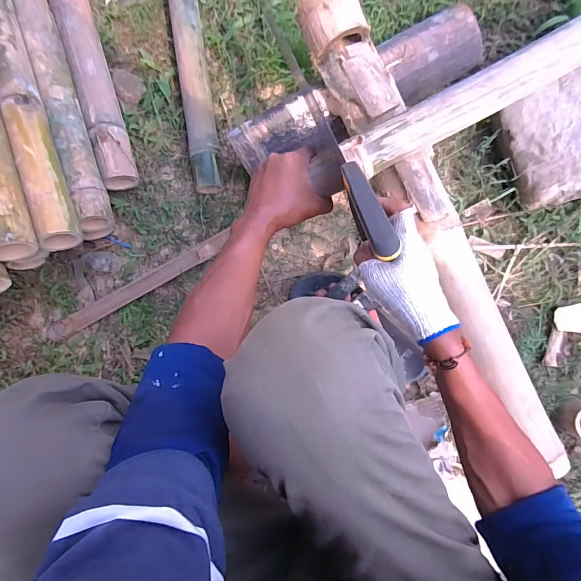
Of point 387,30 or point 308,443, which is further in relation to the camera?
point 387,30

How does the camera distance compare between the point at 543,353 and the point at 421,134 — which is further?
the point at 543,353

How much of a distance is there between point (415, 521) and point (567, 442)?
1.831ft

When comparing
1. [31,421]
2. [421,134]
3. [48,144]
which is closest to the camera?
[31,421]

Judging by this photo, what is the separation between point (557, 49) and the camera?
0.484m

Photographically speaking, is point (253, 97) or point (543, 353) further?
point (253, 97)

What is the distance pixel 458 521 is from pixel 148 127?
803mm

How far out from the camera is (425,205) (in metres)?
0.541

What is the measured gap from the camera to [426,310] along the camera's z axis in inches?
14.92

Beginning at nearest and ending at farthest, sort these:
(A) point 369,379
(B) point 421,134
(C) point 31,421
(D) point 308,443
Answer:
(D) point 308,443, (A) point 369,379, (C) point 31,421, (B) point 421,134

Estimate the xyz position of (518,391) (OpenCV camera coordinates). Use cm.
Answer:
(36.0, 16.1, 55.8)

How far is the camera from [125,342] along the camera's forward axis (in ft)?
2.439

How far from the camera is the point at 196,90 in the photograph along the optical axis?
0.715m

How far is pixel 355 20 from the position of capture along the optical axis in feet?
1.831

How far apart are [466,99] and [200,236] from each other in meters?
0.503

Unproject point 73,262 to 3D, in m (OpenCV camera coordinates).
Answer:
(-0.440, -0.053, 0.775)

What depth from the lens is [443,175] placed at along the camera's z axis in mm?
694

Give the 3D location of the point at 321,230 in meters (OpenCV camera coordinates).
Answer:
(0.062, -0.111, 0.715)

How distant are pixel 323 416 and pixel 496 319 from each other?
47.4cm

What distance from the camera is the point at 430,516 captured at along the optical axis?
0.840ft

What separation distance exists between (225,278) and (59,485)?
22.9 cm

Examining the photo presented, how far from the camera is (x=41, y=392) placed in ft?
0.902
